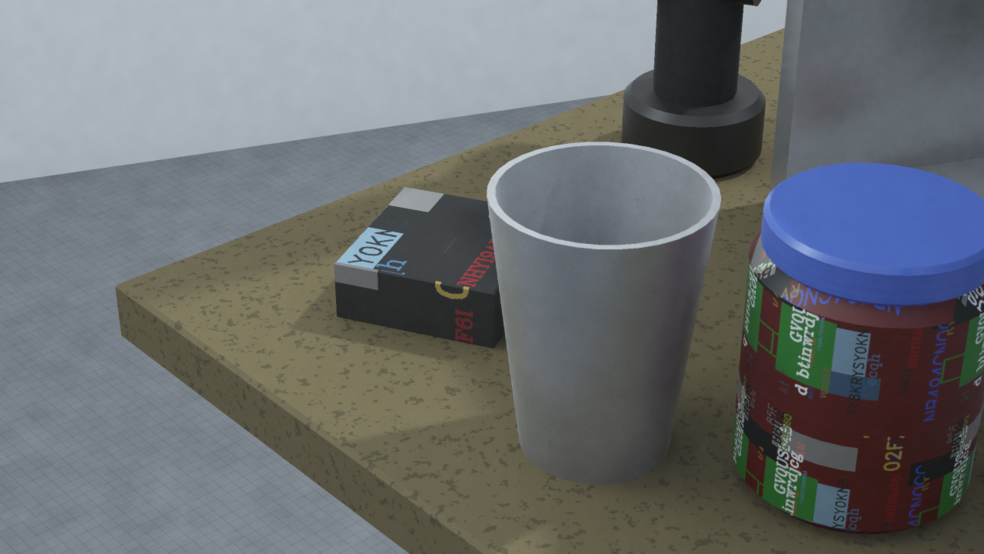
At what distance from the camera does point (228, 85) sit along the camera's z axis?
117.27 inches

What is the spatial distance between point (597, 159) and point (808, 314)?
114 mm

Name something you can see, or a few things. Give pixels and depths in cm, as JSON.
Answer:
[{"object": "cup", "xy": [600, 301], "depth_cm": 58.7}, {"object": "jar", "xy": [862, 348], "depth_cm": 56.8}]

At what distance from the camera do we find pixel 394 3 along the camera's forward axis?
3.01 metres

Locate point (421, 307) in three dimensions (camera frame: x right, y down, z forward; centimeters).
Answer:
(-3.0, 1.3, 72.2)

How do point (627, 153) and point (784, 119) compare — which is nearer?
point (627, 153)

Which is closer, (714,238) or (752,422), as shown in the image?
(752,422)

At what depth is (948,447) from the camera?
595 mm

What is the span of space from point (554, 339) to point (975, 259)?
0.479 ft

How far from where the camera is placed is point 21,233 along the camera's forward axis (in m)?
2.77

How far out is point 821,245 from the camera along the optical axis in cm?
57.0

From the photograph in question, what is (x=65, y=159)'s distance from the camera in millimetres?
2944

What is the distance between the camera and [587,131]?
0.91 meters

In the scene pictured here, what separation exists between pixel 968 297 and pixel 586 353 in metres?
0.13

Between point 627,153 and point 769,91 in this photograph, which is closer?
point 627,153

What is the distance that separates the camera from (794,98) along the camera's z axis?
0.79m

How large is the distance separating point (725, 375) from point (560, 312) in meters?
0.13

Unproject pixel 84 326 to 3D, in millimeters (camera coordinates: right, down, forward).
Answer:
(-604, 73, 2519)
